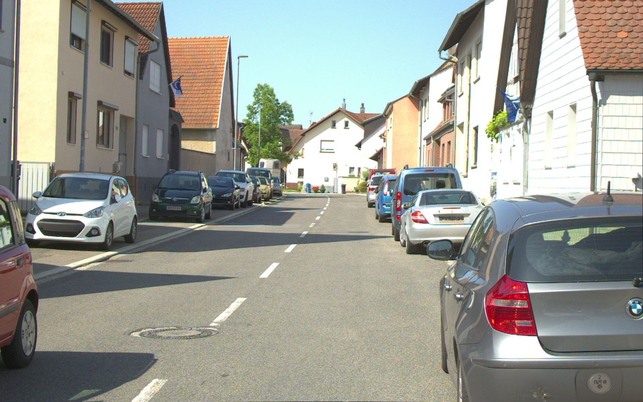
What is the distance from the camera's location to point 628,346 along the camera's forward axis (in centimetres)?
559

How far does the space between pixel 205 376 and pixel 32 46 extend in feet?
86.9

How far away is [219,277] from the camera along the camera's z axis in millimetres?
17620

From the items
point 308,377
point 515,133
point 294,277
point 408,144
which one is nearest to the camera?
point 308,377

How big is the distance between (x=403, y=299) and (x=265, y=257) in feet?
24.8

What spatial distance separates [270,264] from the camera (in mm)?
20002

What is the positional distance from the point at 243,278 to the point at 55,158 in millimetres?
17682

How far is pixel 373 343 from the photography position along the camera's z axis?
10768 mm

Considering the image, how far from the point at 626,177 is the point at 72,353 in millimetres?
11425

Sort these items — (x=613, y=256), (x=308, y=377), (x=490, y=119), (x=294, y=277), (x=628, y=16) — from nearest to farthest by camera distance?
(x=613, y=256) < (x=308, y=377) < (x=294, y=277) < (x=628, y=16) < (x=490, y=119)

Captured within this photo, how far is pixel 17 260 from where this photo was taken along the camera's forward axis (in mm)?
8703

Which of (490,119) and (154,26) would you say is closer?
(490,119)

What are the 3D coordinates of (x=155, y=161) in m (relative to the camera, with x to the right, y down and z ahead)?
(-6.99, -1.50, 48.92)

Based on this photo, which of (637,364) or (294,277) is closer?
(637,364)

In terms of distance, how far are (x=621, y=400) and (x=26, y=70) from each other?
25660 millimetres

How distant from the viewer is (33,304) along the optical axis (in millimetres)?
9029

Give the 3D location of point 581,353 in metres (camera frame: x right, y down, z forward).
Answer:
(1.29, 0.76, 5.65)

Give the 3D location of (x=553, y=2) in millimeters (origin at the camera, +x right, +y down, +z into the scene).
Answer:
(5052, -4165, 24813)

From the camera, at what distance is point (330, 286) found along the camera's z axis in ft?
54.0

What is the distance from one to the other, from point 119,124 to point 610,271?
122 feet

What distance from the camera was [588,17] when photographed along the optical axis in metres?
19.9

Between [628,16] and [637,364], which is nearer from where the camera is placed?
[637,364]

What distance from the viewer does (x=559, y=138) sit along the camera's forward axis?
2440 centimetres
